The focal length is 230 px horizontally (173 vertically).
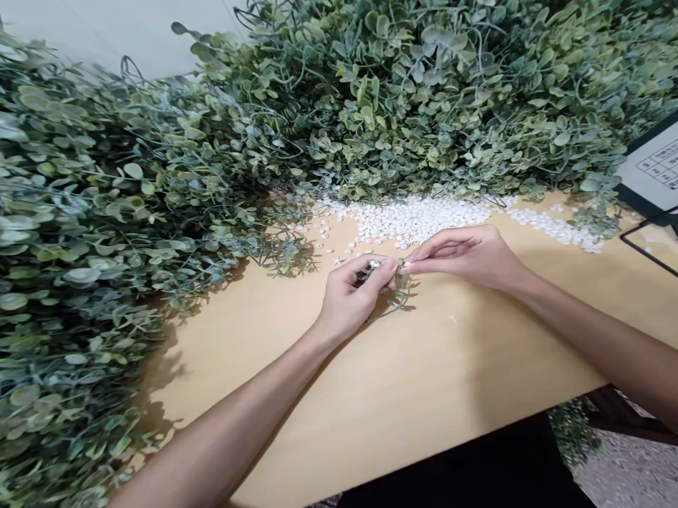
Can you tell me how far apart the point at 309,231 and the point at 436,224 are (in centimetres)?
18.7

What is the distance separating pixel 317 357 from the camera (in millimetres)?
240

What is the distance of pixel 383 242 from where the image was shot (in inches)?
12.69

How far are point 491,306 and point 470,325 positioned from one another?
0.129ft

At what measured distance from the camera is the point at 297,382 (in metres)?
0.237

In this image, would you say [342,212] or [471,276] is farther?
[342,212]

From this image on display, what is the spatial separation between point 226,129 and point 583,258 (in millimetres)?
493

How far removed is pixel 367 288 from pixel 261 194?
295 millimetres

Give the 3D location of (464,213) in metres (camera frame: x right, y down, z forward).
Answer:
(0.181, -0.079, 0.303)

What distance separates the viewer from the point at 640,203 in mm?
220

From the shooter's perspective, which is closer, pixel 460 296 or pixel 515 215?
pixel 460 296

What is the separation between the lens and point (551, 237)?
0.847 feet

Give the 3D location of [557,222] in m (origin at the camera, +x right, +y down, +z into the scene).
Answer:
(0.306, -0.060, 0.263)

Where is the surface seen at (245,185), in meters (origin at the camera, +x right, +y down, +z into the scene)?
(-0.136, -0.141, 0.399)

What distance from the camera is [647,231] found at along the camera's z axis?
0.223 meters

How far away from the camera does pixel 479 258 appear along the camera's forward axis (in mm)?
199

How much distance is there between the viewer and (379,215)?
13.50 inches

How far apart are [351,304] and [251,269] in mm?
189

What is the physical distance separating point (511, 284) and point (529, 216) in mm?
179

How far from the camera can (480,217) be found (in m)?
0.295
